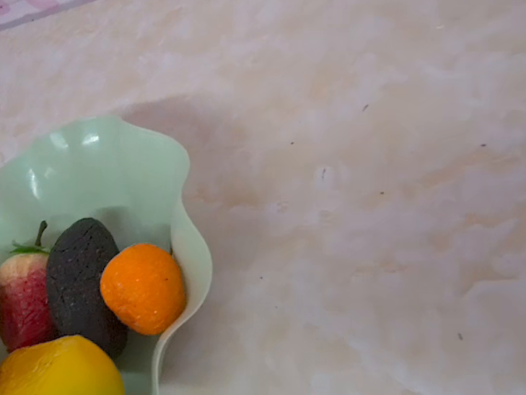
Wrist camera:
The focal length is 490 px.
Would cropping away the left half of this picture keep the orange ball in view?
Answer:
No
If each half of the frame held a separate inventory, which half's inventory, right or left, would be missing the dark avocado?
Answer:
Right
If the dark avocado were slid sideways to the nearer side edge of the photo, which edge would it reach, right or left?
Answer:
Left
